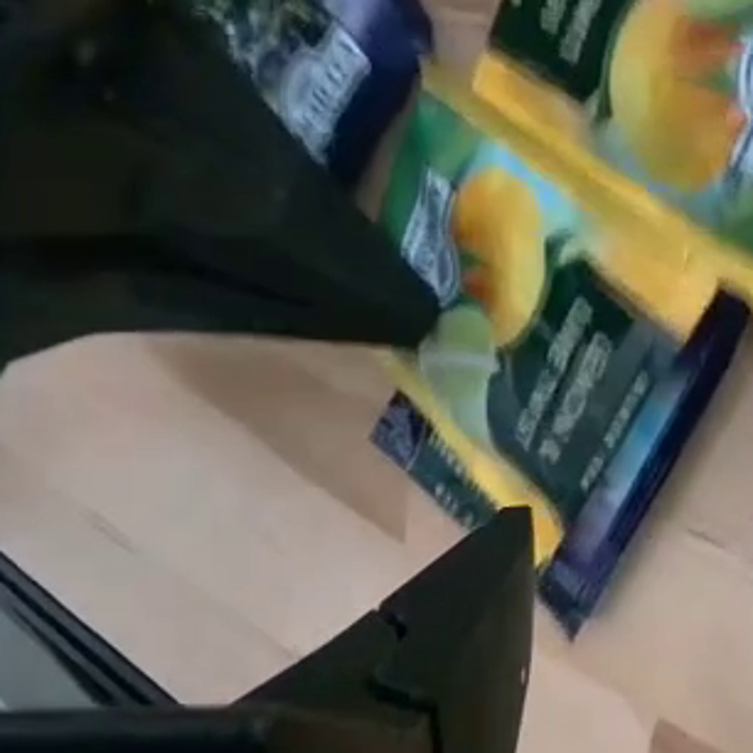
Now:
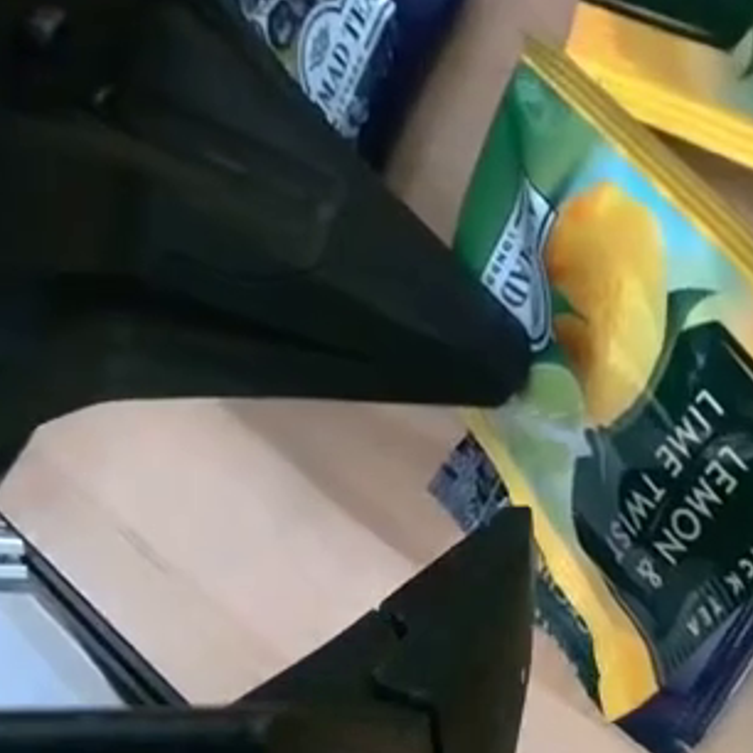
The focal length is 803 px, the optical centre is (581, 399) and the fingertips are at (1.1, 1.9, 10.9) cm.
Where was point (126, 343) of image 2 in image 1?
[124, 288]
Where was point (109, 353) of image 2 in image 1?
[110, 295]
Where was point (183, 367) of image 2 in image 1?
[165, 308]
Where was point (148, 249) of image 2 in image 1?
[147, 216]
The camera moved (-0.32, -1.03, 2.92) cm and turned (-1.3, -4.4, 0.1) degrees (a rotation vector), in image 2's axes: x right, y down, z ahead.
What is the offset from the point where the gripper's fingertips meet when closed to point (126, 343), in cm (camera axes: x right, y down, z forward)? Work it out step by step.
In image 1: (124, 288)
Lens distortion: small
Corrected for the turn = (124, 288) rotated by (1.3, 4.4, -0.1) degrees = (201, 275)
Parallax in x = 201 - 126 = 75 px
Pixels from centre = 201 - 581 = -380 px
Depth = (focal length × move right - pixels from centre × move ahead) / parallax = (803 × (-0.32) - (-380) × 2.92) / 75 = (-256.96 - (-1109.6)) / 75 = 852.64 / 75 = 11.4 cm
Right of the camera = (x - centre x) × depth / focal length = (126 - 581) × 11.4 / 803 = -6.5 cm
Down from the camera = (y - centre y) × depth / focal length = (343 - 399) × 11.4 / 803 = -0.8 cm
From the fingertips = (right, down, depth) - fingertips = (-6.5, -0.8, 11.4) - (1.1, 1.9, 10.9) = (-7.6, -2.7, 0.5) cm
Between the fingers? no
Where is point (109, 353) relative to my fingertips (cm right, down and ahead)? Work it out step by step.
In image 1: (110, 295)
Lens distortion: small
Corrected for the turn = (110, 295) rotated by (1.3, 4.4, -0.1) degrees = (188, 282)
Parallax in x = 188 - 109 = 79 px
Pixels from centre = 188 - 581 = -393 px
Depth = (focal length × move right - pixels from centre × move ahead) / parallax = (803 × (-0.32) - (-393) × 2.92) / 79 = (-256.96 - (-1147.56)) / 79 = 890.6 / 79 = 11.3 cm
Right of the camera = (x - centre x) × depth / focal length = (109 - 581) × 11.3 / 803 = -6.6 cm
Down from the camera = (y - centre y) × depth / focal length = (353 - 399) × 11.3 / 803 = -0.6 cm
From the fingertips = (right, down, depth) - fingertips = (-6.6, -0.6, 11.3) - (1.1, 1.9, 10.9) = (-7.7, -2.5, 0.4) cm
Between the fingers? no
